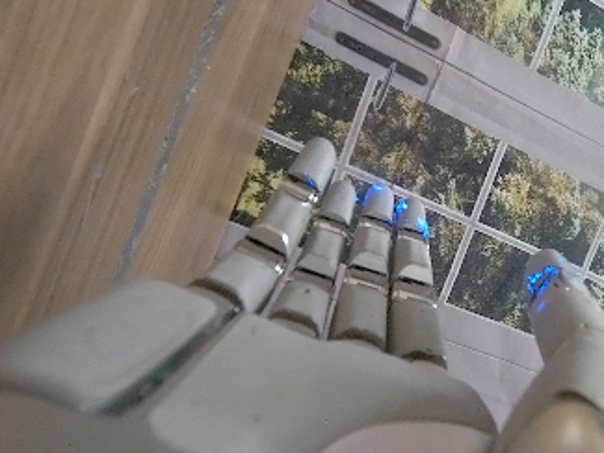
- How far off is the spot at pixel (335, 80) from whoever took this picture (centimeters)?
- It's about 54.2 cm away.
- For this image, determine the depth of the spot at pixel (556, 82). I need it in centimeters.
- Somewhere near 50.6 cm.
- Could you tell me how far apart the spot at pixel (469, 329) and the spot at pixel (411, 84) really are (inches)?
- Looks like 13.0 in.
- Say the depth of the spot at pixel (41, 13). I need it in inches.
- It's 6.8 in away.
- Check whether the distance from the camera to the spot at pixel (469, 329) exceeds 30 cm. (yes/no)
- Yes.
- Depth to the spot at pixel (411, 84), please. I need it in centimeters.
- Somewhere near 53.1 cm.
